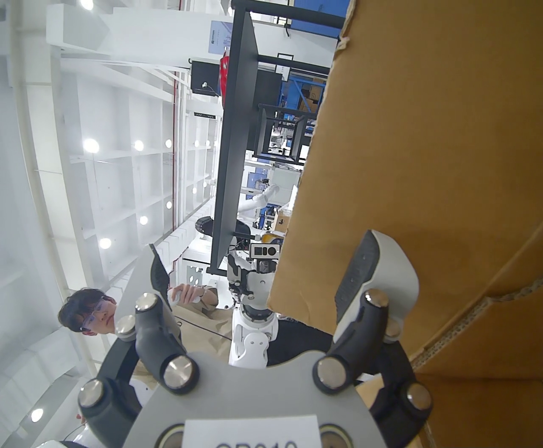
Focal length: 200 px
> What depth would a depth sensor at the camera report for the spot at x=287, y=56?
about 10.6 ft
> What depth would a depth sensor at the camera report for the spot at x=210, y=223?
about 5.9 ft
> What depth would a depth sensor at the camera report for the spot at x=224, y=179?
about 2.0 ft
